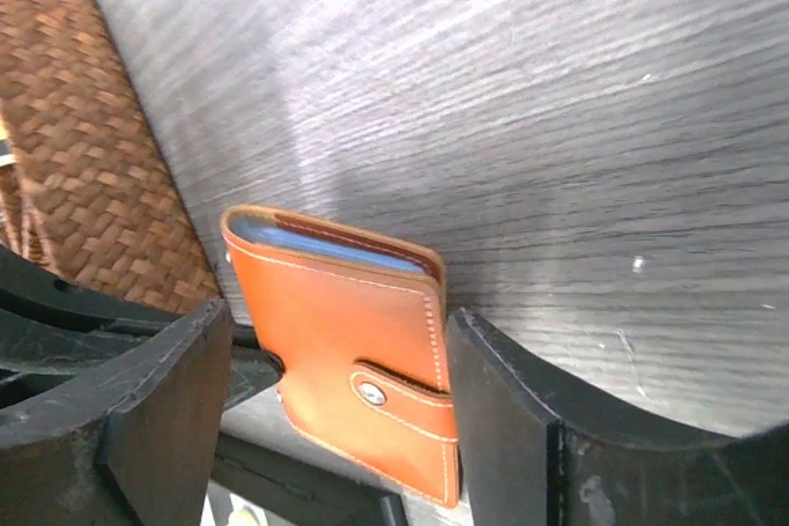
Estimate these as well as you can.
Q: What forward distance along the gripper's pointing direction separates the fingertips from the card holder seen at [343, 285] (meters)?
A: roughly 0.016 m
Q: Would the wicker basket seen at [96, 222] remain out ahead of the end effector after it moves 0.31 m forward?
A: no
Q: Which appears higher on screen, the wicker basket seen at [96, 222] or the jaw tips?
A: the wicker basket seen at [96, 222]
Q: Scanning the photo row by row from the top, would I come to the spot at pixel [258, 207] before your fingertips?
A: yes
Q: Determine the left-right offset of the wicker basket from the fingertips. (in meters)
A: left: 0.132 m
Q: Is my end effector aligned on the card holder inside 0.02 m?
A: yes
